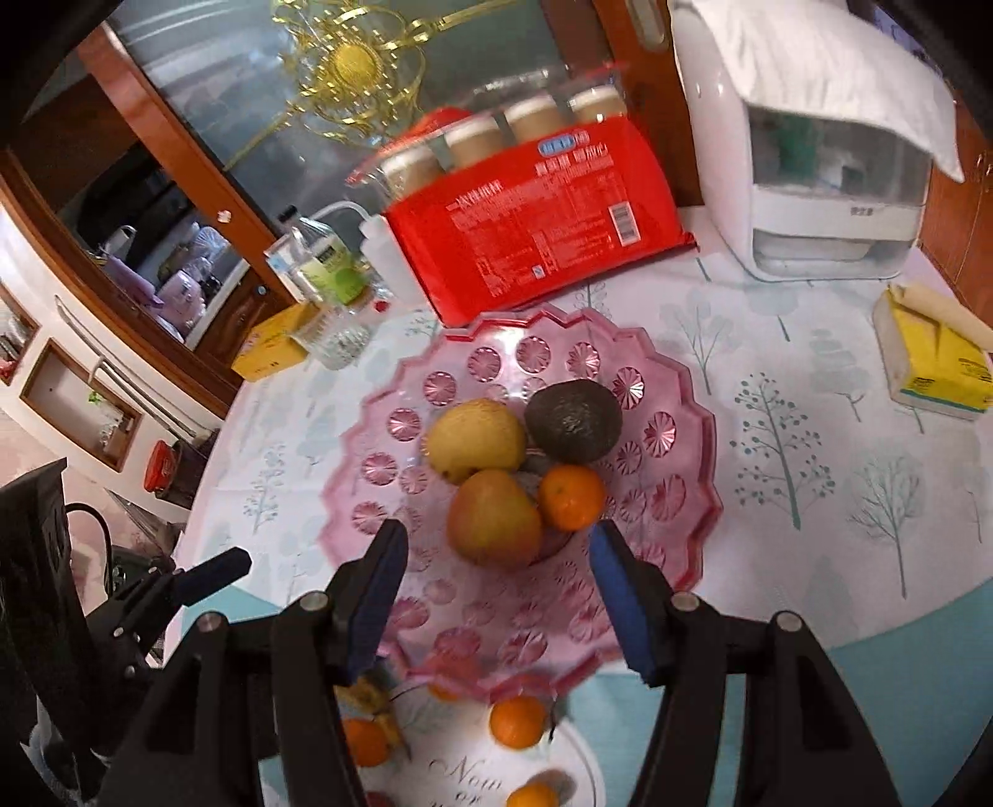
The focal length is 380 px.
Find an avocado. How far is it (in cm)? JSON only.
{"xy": [574, 421], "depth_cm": 23.3}
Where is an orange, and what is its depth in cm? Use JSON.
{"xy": [570, 491], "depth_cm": 23.6}
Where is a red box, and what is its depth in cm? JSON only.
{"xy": [563, 208], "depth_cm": 31.0}
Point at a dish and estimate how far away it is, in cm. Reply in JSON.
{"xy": [488, 634], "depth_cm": 21.0}
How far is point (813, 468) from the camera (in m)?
0.205
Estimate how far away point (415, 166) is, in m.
0.295
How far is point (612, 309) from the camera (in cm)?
35.0
